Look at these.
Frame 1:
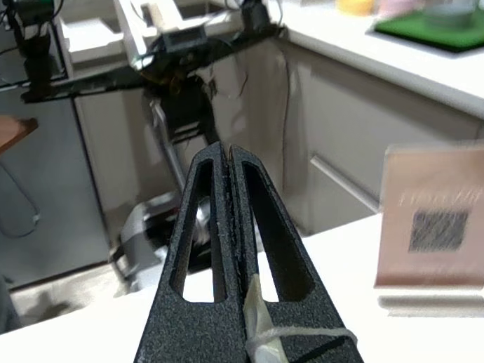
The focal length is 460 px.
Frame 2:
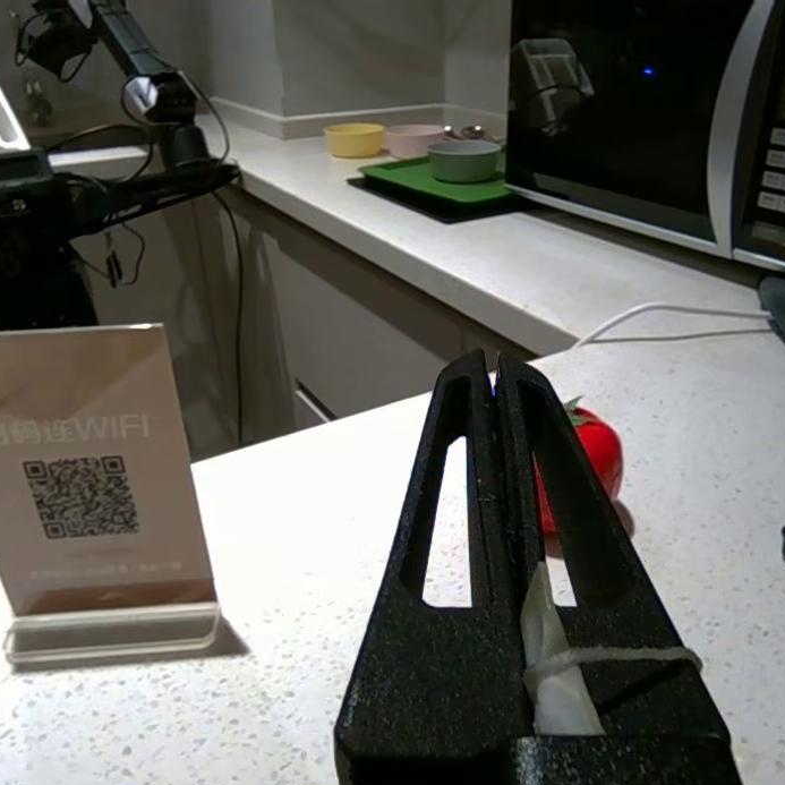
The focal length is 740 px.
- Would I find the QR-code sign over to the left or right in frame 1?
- right
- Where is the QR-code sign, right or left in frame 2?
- left
